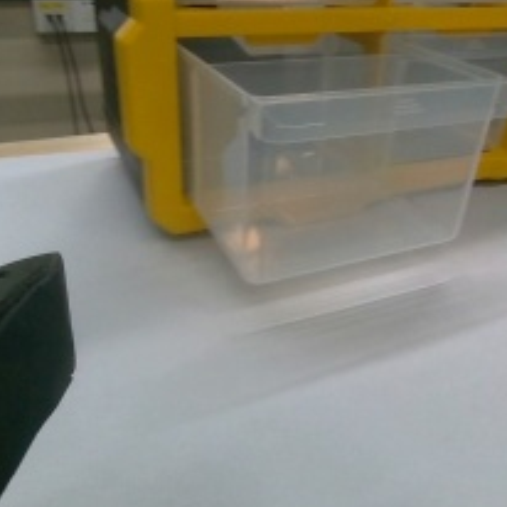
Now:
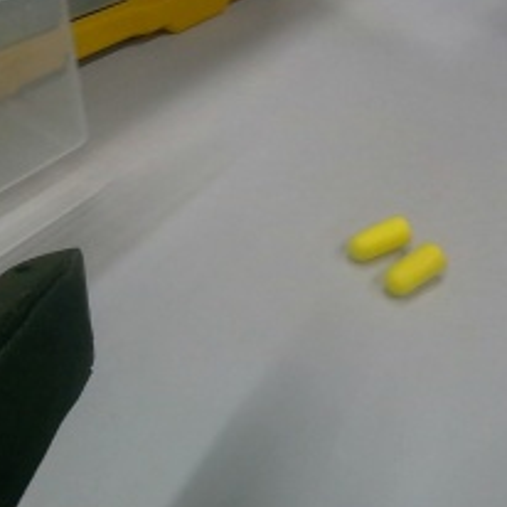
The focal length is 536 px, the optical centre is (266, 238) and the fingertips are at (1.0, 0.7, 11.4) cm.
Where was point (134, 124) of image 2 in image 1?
[477, 243]
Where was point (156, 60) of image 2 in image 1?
[498, 201]
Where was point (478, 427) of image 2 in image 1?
out of view
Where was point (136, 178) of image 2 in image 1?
[477, 281]
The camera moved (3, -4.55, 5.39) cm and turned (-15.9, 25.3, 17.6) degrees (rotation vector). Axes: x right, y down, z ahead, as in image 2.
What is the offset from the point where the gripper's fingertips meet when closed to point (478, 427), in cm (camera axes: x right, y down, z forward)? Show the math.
Match in image 1: out of view, so can't triangulate
Depth by eye: about 16.3 cm
Right of the camera = (x - centre x) * depth / focal length = (478 - 266) * 16.3 / 536 = 6.4 cm
Down from the camera = (y - centre y) * depth / focal length = (427 - 238) * 16.3 / 536 = 5.7 cm
Offset = (right, down, depth) - fingertips = (6.4, 5.7, 16.3) - (1.0, 0.7, 11.4) = (5.4, 5.0, 4.9) cm
Between the fingers? no
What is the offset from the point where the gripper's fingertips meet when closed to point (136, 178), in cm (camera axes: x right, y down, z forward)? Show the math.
Match in image 1: (477, 281)
Lens distortion: small
With the camera's turn undone = (477, 281) rotated by (15.9, -25.3, -17.6) degrees = (215, 105)
Disparity in x = 215 - 136 = 79 px
Pixels from centre = 215 - 266 = -51 px
Depth = (focal length * move right - pixels from centre * move ahead) / disparity = (536 * 3 - (-51) * 5.39) / 79 = (1608 - (-274.89)) / 79 = 1882.89 / 79 = 23.8 cm
Right of the camera = (x - centre x) * depth / focal length = (136 - 266) * 23.8 / 536 = -5.8 cm
Down from the camera = (y - centre y) * depth / focal length = (178 - 238) * 23.8 / 536 = -2.7 cm
Offset = (right, down, depth) - fingertips = (-5.8, -2.7, 23.8) - (1.0, 0.7, 11.4) = (-6.8, -3.4, 12.4) cm
Between the fingers? no
